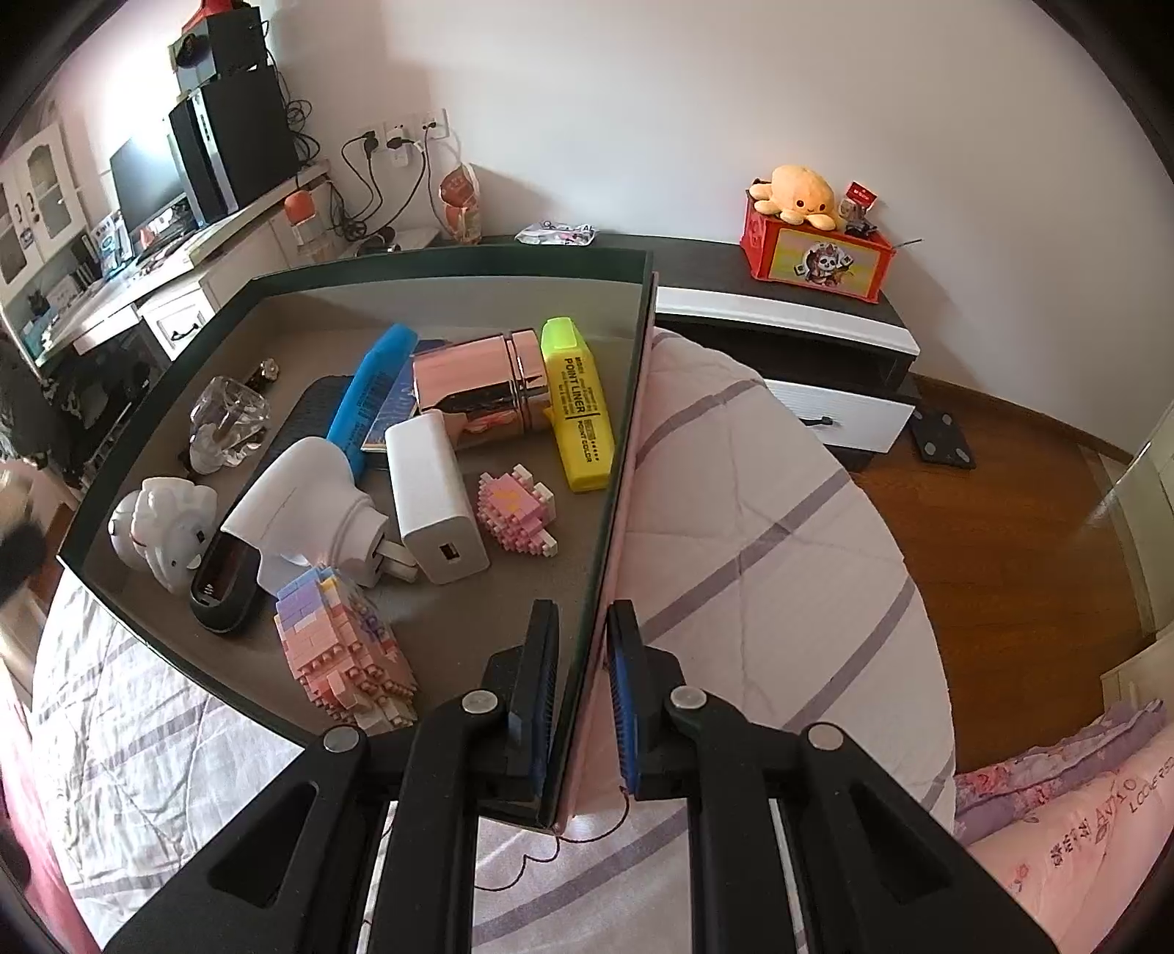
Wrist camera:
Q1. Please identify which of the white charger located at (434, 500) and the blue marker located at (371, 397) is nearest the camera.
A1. the white charger

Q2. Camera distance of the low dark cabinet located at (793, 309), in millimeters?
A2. about 803 mm

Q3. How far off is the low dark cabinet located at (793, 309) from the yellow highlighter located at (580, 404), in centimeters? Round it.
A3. about 84 cm

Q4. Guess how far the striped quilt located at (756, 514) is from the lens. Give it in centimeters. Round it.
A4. about 17 cm

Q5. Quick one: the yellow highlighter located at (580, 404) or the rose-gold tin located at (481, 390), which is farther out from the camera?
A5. the yellow highlighter

